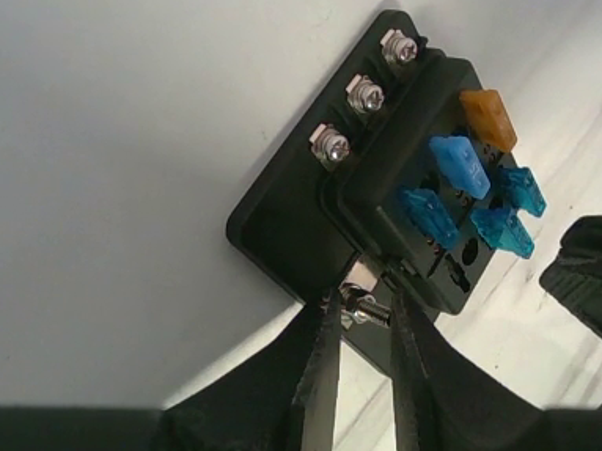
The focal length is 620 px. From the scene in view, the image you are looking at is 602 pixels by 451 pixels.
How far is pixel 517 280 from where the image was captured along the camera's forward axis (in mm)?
235

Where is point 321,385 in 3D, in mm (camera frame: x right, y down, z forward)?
(4, 31, 119)

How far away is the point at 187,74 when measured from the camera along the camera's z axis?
0.120 m

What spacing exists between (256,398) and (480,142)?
0.314ft

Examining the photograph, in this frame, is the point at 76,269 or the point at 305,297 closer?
the point at 76,269

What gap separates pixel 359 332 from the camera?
16.8cm

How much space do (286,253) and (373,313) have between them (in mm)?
33

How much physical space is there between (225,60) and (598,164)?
0.648 ft

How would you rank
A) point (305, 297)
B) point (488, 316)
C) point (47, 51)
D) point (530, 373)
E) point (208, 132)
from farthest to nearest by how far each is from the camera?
point (530, 373)
point (488, 316)
point (305, 297)
point (208, 132)
point (47, 51)

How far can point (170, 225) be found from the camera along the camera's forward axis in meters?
0.126

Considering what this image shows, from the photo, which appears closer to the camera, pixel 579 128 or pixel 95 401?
pixel 95 401

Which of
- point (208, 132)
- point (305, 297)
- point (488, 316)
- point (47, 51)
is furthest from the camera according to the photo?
point (488, 316)

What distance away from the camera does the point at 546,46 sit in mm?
203

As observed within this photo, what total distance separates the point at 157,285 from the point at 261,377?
0.044 m

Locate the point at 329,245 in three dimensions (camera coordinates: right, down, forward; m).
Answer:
(0.007, 0.005, 0.150)

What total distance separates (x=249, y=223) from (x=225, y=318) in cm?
2.4

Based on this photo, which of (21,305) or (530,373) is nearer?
(21,305)

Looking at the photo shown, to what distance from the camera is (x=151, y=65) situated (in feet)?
0.376

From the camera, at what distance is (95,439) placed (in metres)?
0.034

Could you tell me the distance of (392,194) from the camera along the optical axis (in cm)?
13.6

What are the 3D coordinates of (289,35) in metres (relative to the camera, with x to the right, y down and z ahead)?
(-0.002, -0.041, 0.132)

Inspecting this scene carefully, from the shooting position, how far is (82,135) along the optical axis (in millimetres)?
110
